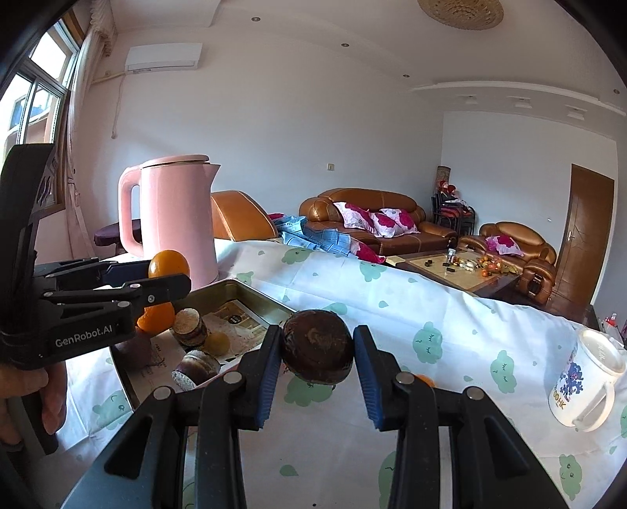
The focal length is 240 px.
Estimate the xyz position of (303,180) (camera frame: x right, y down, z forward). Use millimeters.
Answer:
(-157, -1052, 2690)

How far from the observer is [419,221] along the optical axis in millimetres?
3332

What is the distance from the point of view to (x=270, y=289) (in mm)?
388

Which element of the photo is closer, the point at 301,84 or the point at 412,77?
the point at 301,84

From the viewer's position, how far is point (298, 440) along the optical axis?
0.532 ft

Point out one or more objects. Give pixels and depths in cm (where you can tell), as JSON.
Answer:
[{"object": "cloth", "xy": [392, 313], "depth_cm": 32.7}, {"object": "kettle", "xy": [176, 219], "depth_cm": 31.4}, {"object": "white mug", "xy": [584, 382]}, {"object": "orange", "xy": [169, 264], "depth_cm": 15.6}]

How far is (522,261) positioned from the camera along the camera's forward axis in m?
2.246

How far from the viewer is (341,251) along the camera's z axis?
1.512m

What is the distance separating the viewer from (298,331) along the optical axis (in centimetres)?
11.2

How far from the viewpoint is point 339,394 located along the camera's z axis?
8.44 inches

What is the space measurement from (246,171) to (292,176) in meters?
0.544

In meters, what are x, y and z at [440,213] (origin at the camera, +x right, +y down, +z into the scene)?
(2.058, -0.936, 3.554)

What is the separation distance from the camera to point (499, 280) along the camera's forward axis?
1.463 metres

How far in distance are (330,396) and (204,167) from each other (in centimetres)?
35.6

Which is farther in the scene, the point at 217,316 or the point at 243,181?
the point at 243,181

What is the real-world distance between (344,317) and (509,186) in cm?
423.5

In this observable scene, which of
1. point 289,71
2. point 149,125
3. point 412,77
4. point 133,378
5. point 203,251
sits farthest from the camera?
point 412,77

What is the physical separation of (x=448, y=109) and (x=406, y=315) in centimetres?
498.3
